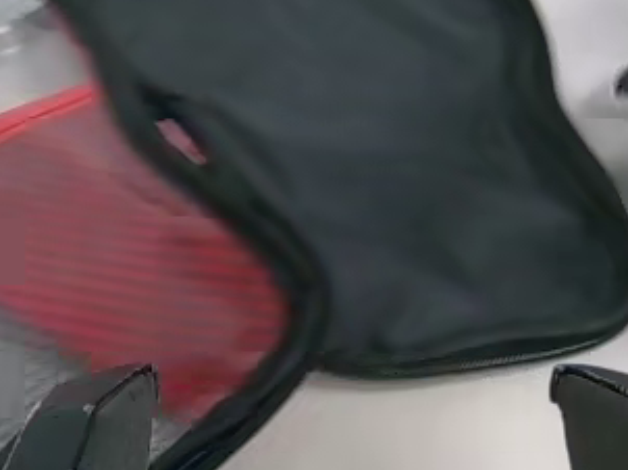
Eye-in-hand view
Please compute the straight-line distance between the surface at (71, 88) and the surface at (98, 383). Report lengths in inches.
7.7 inches
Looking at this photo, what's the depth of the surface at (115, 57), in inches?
10.9 inches
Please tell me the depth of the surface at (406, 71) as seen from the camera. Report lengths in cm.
30.0 centimetres
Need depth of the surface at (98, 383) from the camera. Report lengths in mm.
88 millimetres
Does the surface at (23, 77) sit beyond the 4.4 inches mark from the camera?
yes
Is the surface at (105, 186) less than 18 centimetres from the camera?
no
